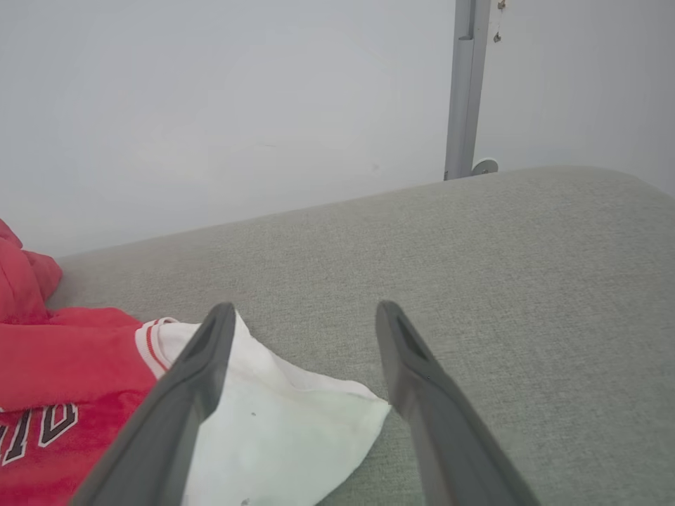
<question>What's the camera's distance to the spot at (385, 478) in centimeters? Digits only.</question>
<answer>17.4</answer>
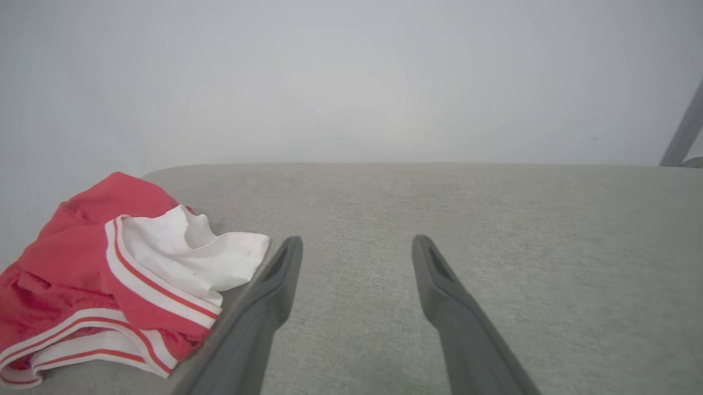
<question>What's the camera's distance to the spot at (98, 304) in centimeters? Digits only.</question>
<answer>21.9</answer>
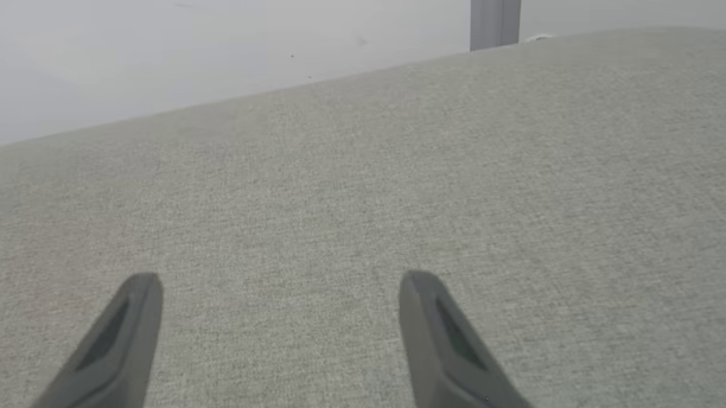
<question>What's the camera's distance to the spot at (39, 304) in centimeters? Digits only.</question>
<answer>23.0</answer>
